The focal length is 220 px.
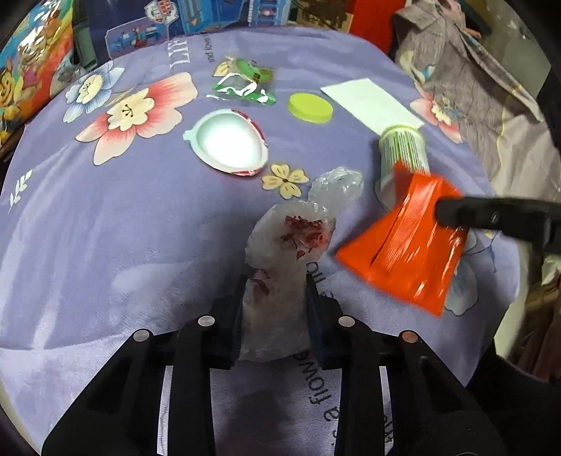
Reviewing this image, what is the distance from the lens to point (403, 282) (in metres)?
0.111

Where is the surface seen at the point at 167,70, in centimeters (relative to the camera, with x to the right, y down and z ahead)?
(-17.6, -25.9, 25.1)

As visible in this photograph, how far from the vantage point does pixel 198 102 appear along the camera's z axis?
21.9 centimetres

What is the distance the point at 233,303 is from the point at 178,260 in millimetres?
66

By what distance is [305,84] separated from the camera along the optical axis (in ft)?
0.860

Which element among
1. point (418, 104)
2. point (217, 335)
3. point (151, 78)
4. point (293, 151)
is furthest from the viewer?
point (418, 104)

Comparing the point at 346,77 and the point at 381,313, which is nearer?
the point at 381,313

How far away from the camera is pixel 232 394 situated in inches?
3.92

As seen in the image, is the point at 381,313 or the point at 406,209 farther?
the point at 381,313

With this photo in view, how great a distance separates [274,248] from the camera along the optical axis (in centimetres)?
10.9

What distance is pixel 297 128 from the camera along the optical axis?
21.1cm

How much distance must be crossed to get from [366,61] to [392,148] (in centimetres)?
34.3

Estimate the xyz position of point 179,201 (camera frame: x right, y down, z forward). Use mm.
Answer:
(-73, -21, 155)

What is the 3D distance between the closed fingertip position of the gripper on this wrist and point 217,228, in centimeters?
5.6

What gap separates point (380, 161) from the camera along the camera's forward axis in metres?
0.207

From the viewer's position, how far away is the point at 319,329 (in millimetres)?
76

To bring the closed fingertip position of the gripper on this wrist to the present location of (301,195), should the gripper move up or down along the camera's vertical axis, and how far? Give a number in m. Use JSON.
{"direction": "up", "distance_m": 0.061}

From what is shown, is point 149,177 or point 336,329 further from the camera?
point 149,177

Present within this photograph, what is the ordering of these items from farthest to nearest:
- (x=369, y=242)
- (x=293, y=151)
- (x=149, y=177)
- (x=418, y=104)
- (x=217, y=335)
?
(x=418, y=104)
(x=293, y=151)
(x=149, y=177)
(x=369, y=242)
(x=217, y=335)

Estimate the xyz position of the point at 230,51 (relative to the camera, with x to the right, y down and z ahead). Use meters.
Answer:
(-0.078, -0.316, 0.282)

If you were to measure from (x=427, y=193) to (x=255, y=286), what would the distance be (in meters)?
0.114

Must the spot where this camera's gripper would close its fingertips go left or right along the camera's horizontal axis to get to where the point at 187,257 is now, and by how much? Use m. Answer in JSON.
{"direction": "left", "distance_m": 0.058}

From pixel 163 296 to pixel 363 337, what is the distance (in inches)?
4.66

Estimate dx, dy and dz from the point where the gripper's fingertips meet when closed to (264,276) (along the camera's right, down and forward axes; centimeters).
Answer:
(-0.5, -1.1, -2.5)

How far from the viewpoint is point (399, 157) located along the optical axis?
15.6cm

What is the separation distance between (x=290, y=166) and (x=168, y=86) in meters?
0.192

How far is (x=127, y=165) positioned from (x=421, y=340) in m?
0.247
